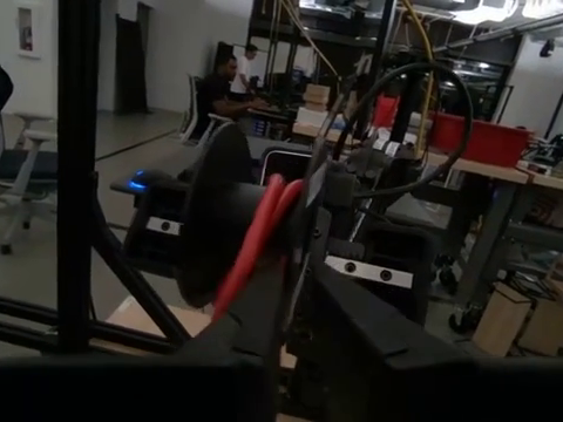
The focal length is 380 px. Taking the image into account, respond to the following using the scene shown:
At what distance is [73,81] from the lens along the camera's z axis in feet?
1.39

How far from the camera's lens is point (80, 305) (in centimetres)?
52.8

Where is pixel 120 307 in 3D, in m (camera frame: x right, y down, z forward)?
(-0.295, 0.177, 0.677)

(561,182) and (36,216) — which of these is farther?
(36,216)

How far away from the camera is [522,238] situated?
215.3cm

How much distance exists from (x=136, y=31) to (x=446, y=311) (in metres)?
5.57

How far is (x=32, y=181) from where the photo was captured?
209.0 centimetres

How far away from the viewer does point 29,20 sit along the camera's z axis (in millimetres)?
3565

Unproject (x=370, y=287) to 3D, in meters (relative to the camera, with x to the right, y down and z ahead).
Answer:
(0.051, 0.045, 0.225)

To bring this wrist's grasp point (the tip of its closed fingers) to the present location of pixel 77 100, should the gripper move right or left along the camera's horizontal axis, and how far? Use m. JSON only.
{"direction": "left", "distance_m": 0.243}

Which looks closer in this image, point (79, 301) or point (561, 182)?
point (79, 301)

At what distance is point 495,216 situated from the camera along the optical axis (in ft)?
7.14

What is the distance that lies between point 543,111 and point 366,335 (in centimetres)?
586.7

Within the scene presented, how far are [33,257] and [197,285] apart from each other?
7.724 ft

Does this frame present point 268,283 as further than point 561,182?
No

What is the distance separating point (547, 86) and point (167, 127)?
494.8 cm

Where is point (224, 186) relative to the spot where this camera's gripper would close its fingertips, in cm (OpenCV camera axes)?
(-2.9, -2.9, 5.4)

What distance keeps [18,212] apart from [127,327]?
2.09 meters

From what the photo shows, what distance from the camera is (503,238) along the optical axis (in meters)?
2.19

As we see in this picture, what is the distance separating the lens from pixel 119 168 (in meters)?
3.57

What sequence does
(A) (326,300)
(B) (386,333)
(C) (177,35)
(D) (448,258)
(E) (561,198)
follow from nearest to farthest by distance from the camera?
(B) (386,333), (A) (326,300), (E) (561,198), (D) (448,258), (C) (177,35)

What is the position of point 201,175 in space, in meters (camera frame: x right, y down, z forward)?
(-0.032, -0.014, 0.150)

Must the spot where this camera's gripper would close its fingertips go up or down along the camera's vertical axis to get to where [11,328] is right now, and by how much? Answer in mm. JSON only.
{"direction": "down", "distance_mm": 165}

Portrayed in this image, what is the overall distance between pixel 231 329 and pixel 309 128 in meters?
2.05

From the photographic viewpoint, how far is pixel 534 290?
7.181 feet

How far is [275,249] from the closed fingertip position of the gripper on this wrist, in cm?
1.6

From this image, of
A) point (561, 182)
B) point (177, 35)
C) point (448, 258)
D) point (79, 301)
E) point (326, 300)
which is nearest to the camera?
point (326, 300)
